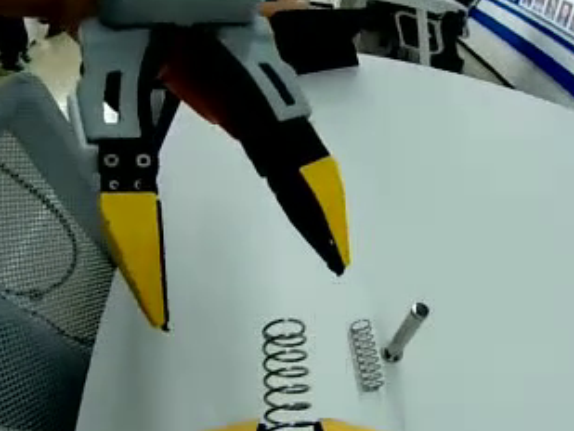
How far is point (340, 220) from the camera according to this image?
6.37 inches

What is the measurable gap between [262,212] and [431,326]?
0.586ft

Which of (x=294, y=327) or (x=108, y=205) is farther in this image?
(x=294, y=327)

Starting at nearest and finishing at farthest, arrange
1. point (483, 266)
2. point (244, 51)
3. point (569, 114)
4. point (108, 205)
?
point (108, 205)
point (244, 51)
point (483, 266)
point (569, 114)

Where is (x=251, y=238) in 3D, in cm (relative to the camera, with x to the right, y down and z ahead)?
(-3.0, 2.0, 33.3)

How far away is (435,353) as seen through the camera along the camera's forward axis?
0.27 meters

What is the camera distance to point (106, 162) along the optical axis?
0.13 metres

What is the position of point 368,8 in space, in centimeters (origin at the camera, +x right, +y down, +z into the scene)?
(53.4, -138.7, 231.3)

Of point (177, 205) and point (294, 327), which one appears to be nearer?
point (294, 327)

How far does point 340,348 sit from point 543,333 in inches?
7.70

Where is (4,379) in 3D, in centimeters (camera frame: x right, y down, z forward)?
(-19.7, 11.0, 20.1)

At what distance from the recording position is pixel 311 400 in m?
0.23

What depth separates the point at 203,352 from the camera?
0.820ft

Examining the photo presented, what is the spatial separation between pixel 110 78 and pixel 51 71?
9.688 feet

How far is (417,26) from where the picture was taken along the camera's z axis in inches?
81.99

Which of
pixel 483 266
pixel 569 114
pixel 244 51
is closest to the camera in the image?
pixel 244 51

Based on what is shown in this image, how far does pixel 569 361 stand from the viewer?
0.27 metres

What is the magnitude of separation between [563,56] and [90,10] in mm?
3300

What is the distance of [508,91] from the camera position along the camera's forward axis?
753 millimetres

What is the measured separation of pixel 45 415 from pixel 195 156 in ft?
0.96

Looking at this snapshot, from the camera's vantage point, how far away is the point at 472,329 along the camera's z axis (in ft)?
0.94

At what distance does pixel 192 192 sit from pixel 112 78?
234 mm

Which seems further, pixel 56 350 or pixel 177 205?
pixel 177 205
